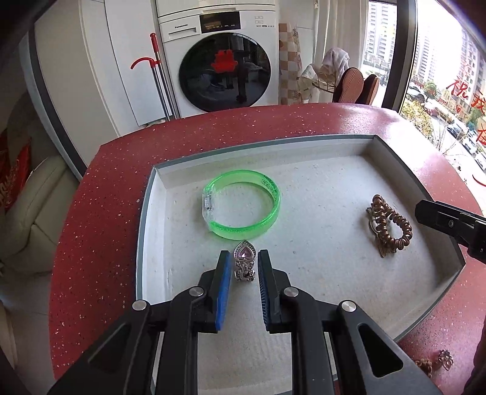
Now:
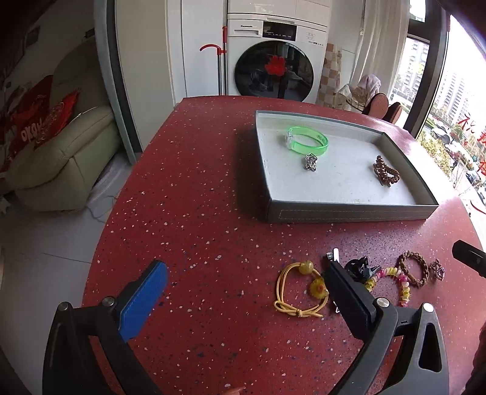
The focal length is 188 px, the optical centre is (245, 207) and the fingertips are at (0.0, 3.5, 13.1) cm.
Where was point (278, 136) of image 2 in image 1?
[196, 200]
